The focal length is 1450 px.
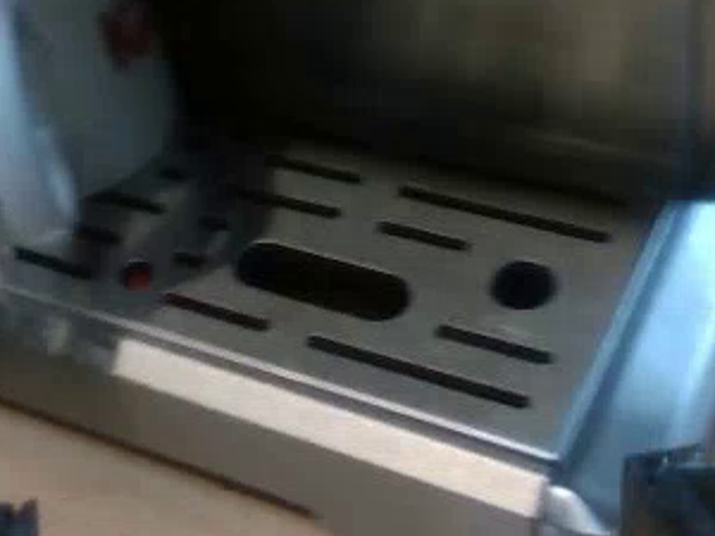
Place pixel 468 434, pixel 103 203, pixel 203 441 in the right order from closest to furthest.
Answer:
pixel 468 434 → pixel 203 441 → pixel 103 203

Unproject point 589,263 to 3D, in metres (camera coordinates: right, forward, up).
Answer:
(0.066, 0.420, 0.001)

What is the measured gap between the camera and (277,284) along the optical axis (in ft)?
1.438

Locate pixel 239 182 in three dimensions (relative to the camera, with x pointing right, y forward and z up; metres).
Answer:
(-0.038, 0.463, 0.027)

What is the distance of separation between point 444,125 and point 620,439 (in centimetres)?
13.0

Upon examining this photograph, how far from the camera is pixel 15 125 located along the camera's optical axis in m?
0.388

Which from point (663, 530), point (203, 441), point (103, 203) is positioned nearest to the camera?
point (663, 530)

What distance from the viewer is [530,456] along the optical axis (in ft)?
1.239

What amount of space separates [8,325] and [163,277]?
0.049 m

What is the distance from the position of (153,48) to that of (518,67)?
0.114 metres

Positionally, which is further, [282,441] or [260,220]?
[260,220]

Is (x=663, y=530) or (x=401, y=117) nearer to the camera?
(x=663, y=530)

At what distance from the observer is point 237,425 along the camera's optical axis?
40.9 cm

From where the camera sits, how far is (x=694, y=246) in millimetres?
424

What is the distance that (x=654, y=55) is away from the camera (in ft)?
1.353

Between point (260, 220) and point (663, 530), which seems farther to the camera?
point (260, 220)

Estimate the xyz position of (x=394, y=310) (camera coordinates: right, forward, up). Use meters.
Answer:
(0.011, 0.427, -0.013)

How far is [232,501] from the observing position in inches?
17.57

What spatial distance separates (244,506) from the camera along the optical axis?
44.4 cm

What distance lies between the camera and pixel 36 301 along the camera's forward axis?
0.440 meters

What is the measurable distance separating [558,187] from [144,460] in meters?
0.156

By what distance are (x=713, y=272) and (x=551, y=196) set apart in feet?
0.173

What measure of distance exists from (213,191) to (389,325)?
83mm
